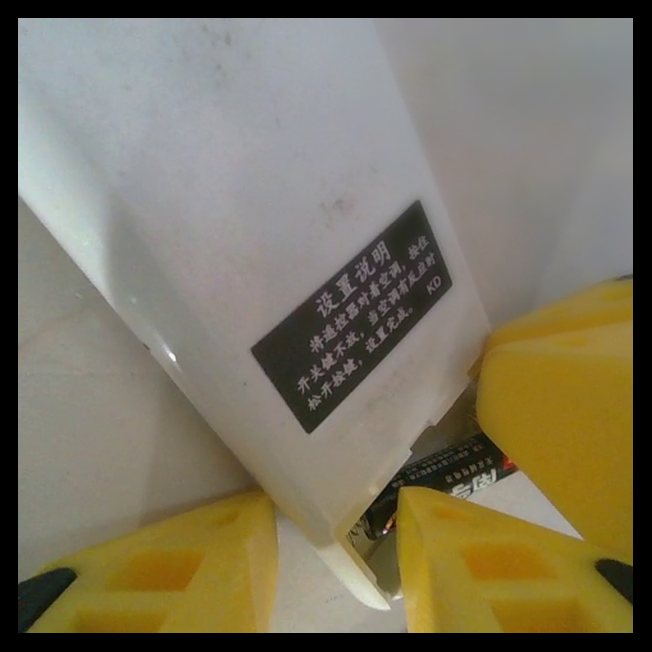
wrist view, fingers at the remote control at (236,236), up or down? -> Up
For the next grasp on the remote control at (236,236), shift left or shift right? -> Left
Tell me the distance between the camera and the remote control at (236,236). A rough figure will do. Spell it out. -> Six centimetres
